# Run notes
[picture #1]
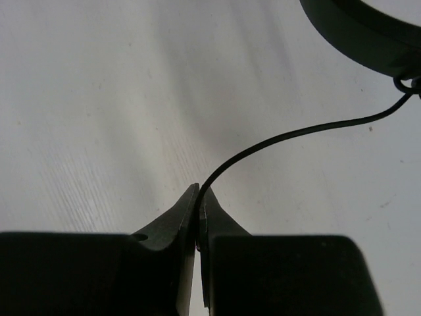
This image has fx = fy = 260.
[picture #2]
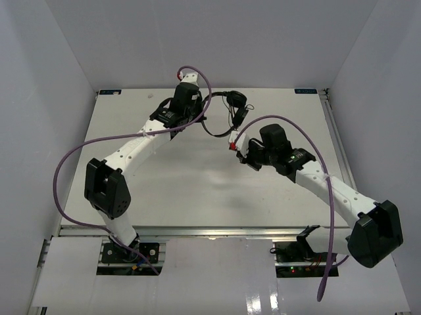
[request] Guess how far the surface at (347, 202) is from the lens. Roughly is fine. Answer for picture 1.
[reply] About 36 cm.
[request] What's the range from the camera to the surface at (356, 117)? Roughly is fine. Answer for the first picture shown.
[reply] About 36 cm.
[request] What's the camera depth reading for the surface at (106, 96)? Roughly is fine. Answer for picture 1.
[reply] About 27 cm.
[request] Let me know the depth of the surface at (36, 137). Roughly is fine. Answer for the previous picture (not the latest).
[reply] About 26 cm.
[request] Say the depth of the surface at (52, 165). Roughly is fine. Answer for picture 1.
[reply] About 26 cm.
